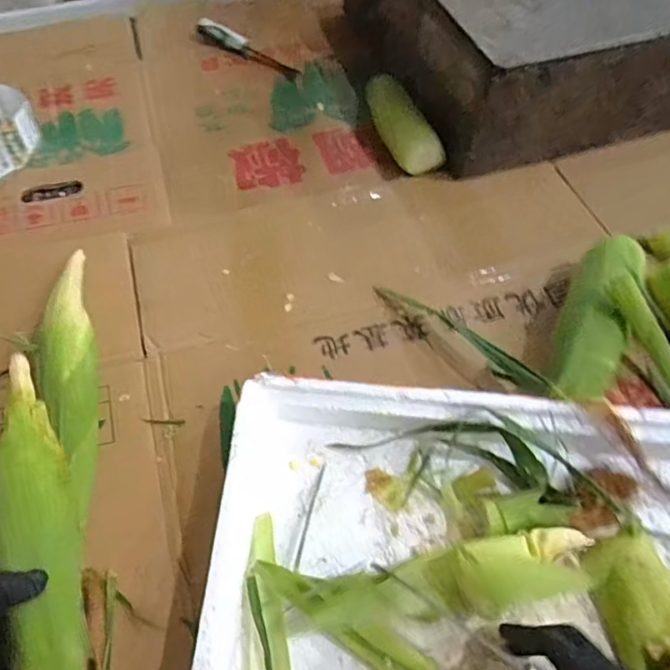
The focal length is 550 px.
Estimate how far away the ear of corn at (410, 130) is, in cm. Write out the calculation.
Endpoints: (370, 79), (432, 171)
Physical size ≈ 14.7 cm
Size in the image = √((432 − 370)² + (171 − 79)²) = 111 px
Depth = focal length × physical size / size in the image = 550 × 14.7 / 111 = 72.8 cm
